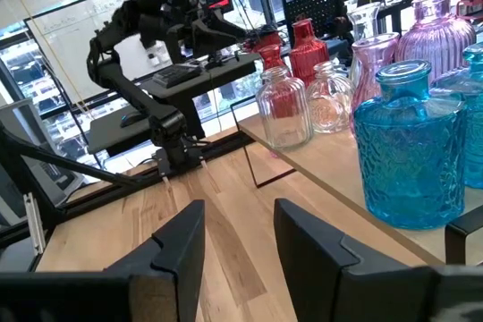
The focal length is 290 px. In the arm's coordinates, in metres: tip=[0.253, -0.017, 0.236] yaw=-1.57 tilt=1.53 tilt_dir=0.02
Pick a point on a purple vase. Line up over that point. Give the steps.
Purple vase: at (441, 34)
Where the gripper would land: below the image
Gap right in the image ≈ 0.200 m
Gap up in the image ≈ 0.187 m
Image right, in the arm's axes = (cos(yaw), sin(yaw)) = (cos(-1.57), sin(-1.57)) = (0.001, -1.000)
Image up, in the arm's axes = (-sin(yaw), cos(yaw)) = (1.000, 0.001)
Move = gap right · image right + gap up · image up = 0.200 · (0.001, -1.000) + 0.187 · (1.000, 0.001) = (0.187, -0.200) m
Target = tip + move = (0.253, -0.017) + (0.187, -0.200) = (0.440, -0.217) m
Length of the move = √(0.187² + (-0.200)²) = 0.274 m
Lined up already (within 0.02 m)? 0.274 ≥ 0.02, so no
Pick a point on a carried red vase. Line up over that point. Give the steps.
Carried red vase: at (309, 54)
Where the gripper would land: below the image
Gap right in the image ≈ 0.138 m
Gap up in the image ≈ 0.378 m
Image right, in the arm's axes = (cos(yaw), sin(yaw)) = (cos(-1.57), sin(-1.57)) = (0.001, -1.000)
Image up, in the arm's axes = (-sin(yaw), cos(yaw)) = (1.000, 0.001)
Move = gap right · image right + gap up · image up = 0.138 · (0.001, -1.000) + 0.378 · (1.000, 0.001) = (0.378, -0.138) m
Target = tip + move = (0.253, -0.017) + (0.378, -0.138) = (0.631, -0.155) m
Length of the move = √(0.378² + (-0.138)²) = 0.402 m
Lined up already (within 0.02 m)? 0.402 ≥ 0.02, so no
